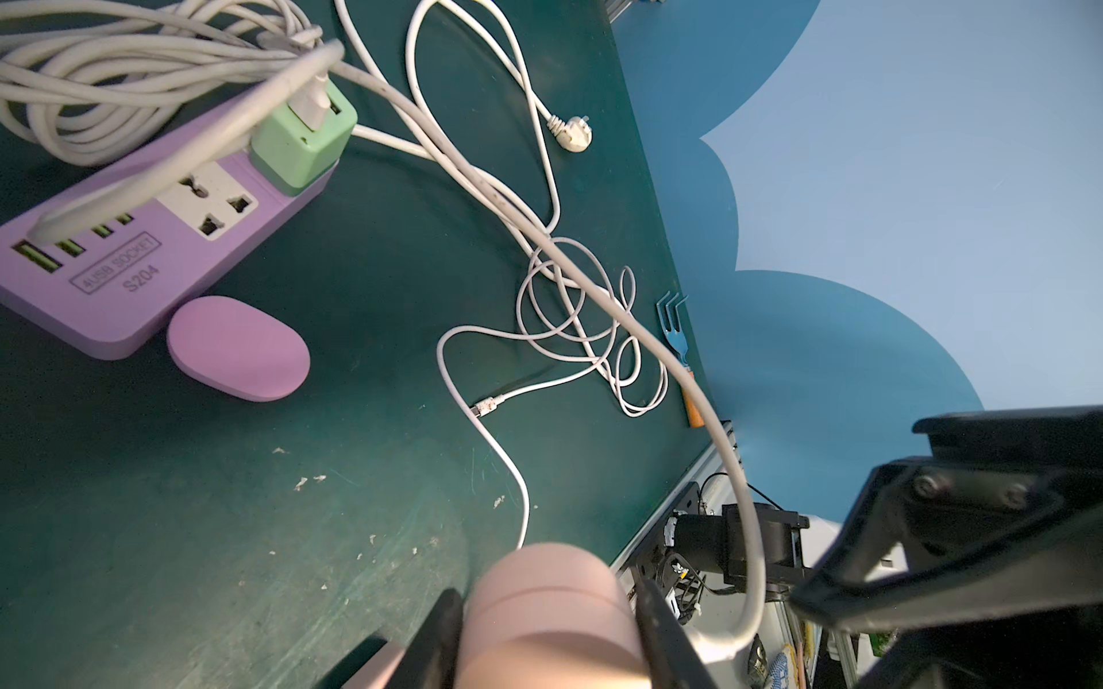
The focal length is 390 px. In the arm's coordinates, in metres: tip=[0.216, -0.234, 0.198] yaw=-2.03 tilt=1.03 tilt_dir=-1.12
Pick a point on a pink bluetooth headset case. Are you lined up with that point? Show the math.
Pink bluetooth headset case: at (549, 609)
Spot straight below the gripper: (544, 594)
Error right in the picture ~ -0.016 m
Error up in the picture ~ 0.002 m
Picture right, in the arm's axes = (cos(yaw), sin(yaw)) = (cos(-2.03), sin(-2.03)) = (-0.443, -0.896)
Picture up, in the arm's axes = (-sin(yaw), cos(yaw)) = (0.896, -0.443)
Move = error right * picture right + error up * picture up = -0.016 * (-0.443, -0.896) + 0.002 * (0.896, -0.443) = (0.009, 0.013) m
Target = tip + move = (0.216, -0.234) + (0.009, 0.013) = (0.225, -0.221) m
Length of the move = sqrt(0.009**2 + 0.013**2) = 0.016 m
Lined up (within 0.02 m)? 0.016 < 0.02, so yes
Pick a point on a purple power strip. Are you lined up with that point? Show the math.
Purple power strip: at (137, 250)
Spot straight below the gripper: (544, 594)
Error right in the picture ~ -0.093 m
Error up in the picture ~ 0.116 m
Picture right, in the arm's axes = (cos(yaw), sin(yaw)) = (cos(-2.03), sin(-2.03)) = (-0.443, -0.896)
Picture up, in the arm's axes = (-sin(yaw), cos(yaw)) = (0.896, -0.443)
Move = error right * picture right + error up * picture up = -0.093 * (-0.443, -0.896) + 0.116 * (0.896, -0.443) = (0.145, 0.032) m
Target = tip + move = (0.216, -0.234) + (0.145, 0.032) = (0.361, -0.202) m
Length of the move = sqrt(0.145**2 + 0.032**2) = 0.148 m
Lined up (within 0.02 m)? 0.148 >= 0.02, so no
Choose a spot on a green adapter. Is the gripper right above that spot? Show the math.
Green adapter: at (302, 139)
Spot straight below the gripper: (544, 594)
Error right in the picture ~ -0.050 m
Error up in the picture ~ 0.173 m
Picture right, in the arm's axes = (cos(yaw), sin(yaw)) = (cos(-2.03), sin(-2.03)) = (-0.443, -0.896)
Picture up, in the arm's axes = (-sin(yaw), cos(yaw)) = (0.896, -0.443)
Move = error right * picture right + error up * picture up = -0.050 * (-0.443, -0.896) + 0.173 * (0.896, -0.443) = (0.177, -0.032) m
Target = tip + move = (0.216, -0.234) + (0.177, -0.032) = (0.393, -0.266) m
Length of the move = sqrt(0.177**2 + (-0.032)**2) = 0.180 m
Lined up (within 0.02 m)? 0.180 >= 0.02, so no
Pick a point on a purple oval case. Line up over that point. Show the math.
Purple oval case: at (239, 349)
Spot straight below the gripper: (544, 594)
Error right in the picture ~ -0.051 m
Error up in the picture ~ 0.086 m
Picture right, in the arm's axes = (cos(yaw), sin(yaw)) = (cos(-2.03), sin(-2.03)) = (-0.443, -0.896)
Picture up, in the arm's axes = (-sin(yaw), cos(yaw)) = (0.896, -0.443)
Move = error right * picture right + error up * picture up = -0.051 * (-0.443, -0.896) + 0.086 * (0.896, -0.443) = (0.100, 0.008) m
Target = tip + move = (0.216, -0.234) + (0.100, 0.008) = (0.316, -0.226) m
Length of the move = sqrt(0.100**2 + 0.008**2) = 0.100 m
Lined up before moving (within 0.02 m)? 0.100 >= 0.02, so no
